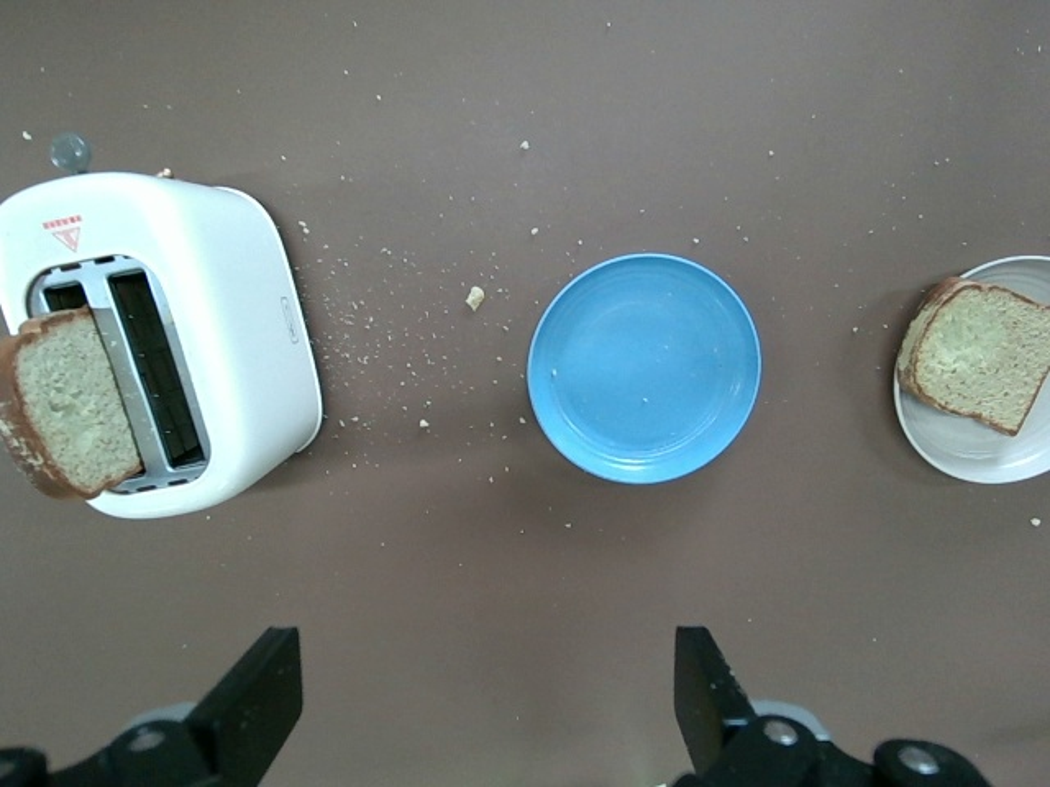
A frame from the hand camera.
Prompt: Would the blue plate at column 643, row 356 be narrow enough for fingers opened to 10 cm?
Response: no

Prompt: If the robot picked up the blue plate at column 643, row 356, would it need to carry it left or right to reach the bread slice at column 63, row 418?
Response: left

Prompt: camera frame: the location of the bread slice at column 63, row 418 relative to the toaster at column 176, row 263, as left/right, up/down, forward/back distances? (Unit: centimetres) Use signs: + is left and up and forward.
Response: (+5, -9, -3)

